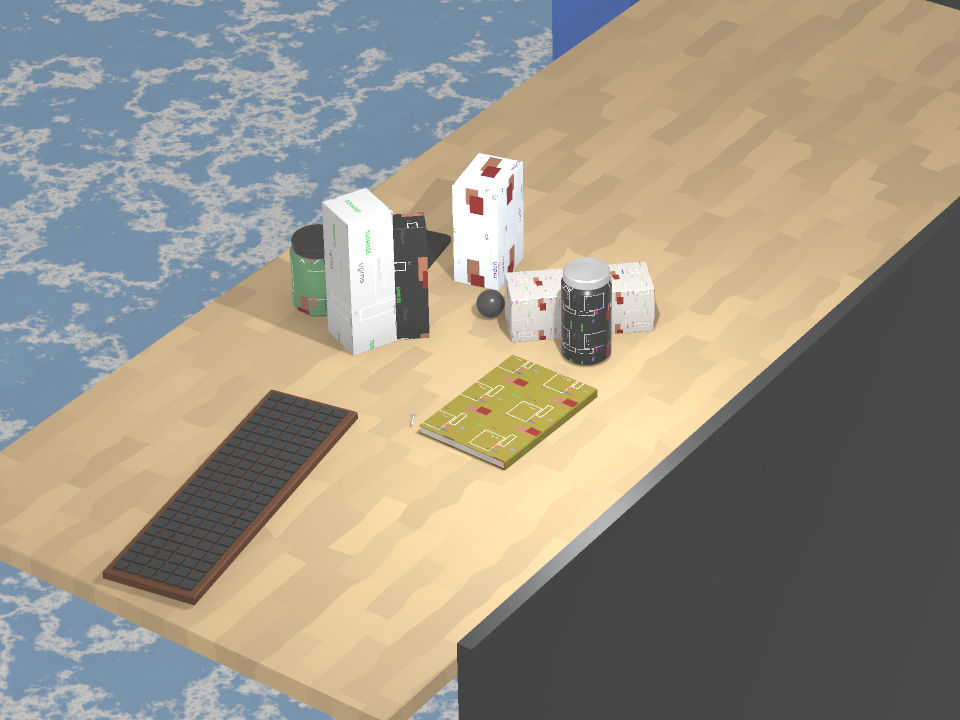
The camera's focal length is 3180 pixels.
Is it more than 200 cm from the camera to the box at [411, 276]?
1: Yes
2: No
1: Yes
Can you tell how far the book at [508, 412] is from the camera?
1: 113 cm
2: 419 cm
3: 217 cm
4: 58 cm
2: 419 cm
How far does the camera sit from the spot at [430, 288]?
1: 447 cm
2: 254 cm
1: 447 cm
